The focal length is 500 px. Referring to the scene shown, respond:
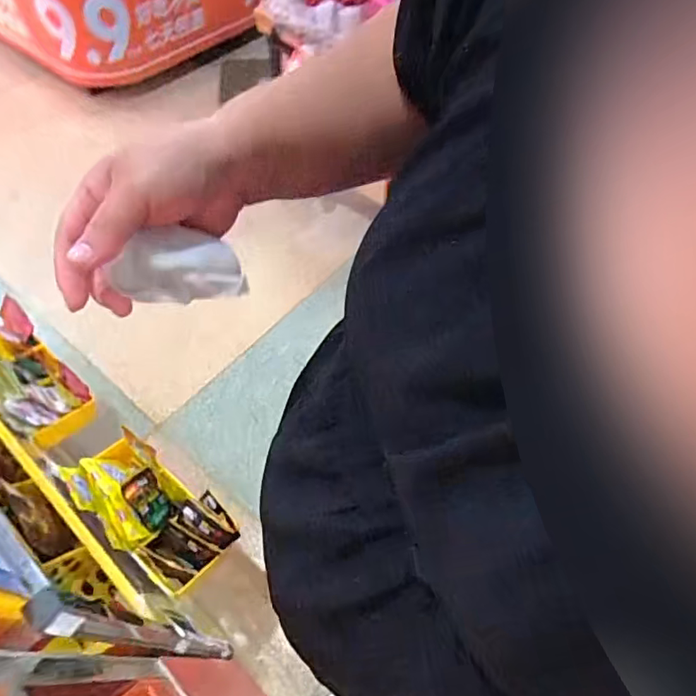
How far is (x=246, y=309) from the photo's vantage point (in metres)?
1.69

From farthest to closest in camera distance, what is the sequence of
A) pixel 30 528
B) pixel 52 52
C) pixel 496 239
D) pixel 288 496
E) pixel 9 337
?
pixel 52 52 > pixel 9 337 > pixel 30 528 > pixel 288 496 > pixel 496 239

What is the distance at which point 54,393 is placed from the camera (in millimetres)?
1029

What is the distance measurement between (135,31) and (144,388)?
1719 mm

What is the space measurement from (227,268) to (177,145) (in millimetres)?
84

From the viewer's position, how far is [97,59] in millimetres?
2348

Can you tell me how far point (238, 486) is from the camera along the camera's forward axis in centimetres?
138.5

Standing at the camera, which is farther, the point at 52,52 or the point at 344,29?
the point at 52,52

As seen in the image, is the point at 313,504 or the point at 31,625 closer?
the point at 313,504

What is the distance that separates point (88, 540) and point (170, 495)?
153 mm

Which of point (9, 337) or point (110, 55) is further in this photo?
point (110, 55)

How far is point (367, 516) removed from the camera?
323 millimetres

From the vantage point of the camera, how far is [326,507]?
338mm

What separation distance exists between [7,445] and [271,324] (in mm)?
966

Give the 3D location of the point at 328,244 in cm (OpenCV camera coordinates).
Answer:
(-6.3, -33.9, 164.4)

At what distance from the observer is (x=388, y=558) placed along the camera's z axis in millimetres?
318

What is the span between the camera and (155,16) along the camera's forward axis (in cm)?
231.3

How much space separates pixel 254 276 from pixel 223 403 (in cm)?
41.8

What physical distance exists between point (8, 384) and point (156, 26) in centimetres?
209.8

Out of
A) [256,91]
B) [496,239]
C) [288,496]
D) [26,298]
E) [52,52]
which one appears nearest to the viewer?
[496,239]

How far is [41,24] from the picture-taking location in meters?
2.17

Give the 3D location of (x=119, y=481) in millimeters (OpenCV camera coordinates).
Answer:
(-416, 243, 927)

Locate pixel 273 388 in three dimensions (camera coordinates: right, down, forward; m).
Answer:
(-0.228, 0.124, 1.541)
